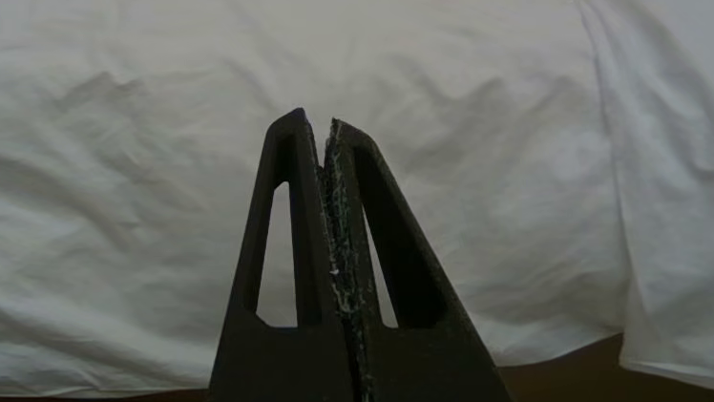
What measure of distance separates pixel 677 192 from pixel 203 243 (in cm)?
38.9

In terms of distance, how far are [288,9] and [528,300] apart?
34.3 centimetres

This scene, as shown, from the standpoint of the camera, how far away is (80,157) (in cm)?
52.4

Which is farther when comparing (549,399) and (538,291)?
(549,399)

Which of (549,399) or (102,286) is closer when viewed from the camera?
(102,286)

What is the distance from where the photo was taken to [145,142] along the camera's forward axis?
0.523 metres

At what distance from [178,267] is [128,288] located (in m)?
0.057

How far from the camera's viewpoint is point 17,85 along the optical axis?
512 mm

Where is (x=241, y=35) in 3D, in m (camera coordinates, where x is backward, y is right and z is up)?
(-0.547, -0.105, 0.150)

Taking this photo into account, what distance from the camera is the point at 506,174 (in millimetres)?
550

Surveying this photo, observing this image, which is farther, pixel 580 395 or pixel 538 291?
pixel 580 395

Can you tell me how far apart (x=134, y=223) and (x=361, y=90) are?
23.5 centimetres

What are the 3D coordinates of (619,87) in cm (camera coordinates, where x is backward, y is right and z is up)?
(-53.9, 21.6, 9.6)

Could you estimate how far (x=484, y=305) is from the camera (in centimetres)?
58.0

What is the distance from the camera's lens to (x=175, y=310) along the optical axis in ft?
1.845

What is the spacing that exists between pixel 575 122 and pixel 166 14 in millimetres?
376

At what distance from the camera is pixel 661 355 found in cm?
55.0

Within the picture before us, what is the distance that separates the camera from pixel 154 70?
523 millimetres

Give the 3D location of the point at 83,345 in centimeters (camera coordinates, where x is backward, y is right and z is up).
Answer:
(-55.7, -25.5, -13.4)

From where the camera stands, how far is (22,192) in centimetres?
52.8

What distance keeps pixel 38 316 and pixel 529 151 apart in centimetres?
46.0
